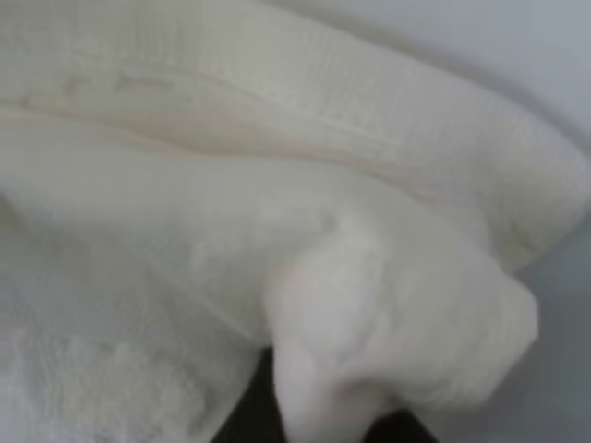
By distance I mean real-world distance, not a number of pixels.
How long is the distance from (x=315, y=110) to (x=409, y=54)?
1.7cm

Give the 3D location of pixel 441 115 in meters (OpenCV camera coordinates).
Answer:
(0.023, -0.017, 0.088)

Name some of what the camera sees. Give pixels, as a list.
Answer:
- cream towel (369,341)

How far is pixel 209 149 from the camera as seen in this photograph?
0.096m

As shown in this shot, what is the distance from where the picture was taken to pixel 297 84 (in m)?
0.090

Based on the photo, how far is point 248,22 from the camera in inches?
3.54

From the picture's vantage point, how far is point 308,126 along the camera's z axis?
3.56 inches

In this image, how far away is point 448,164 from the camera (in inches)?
3.56

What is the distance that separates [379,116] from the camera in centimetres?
8.9

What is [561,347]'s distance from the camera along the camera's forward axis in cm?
10.1

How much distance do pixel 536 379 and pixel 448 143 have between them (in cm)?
4.9

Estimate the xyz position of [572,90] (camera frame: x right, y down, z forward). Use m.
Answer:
(0.040, -0.020, 0.082)

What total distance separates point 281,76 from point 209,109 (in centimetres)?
1.4

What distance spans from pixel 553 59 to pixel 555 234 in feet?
0.092

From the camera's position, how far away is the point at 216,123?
3.71 inches
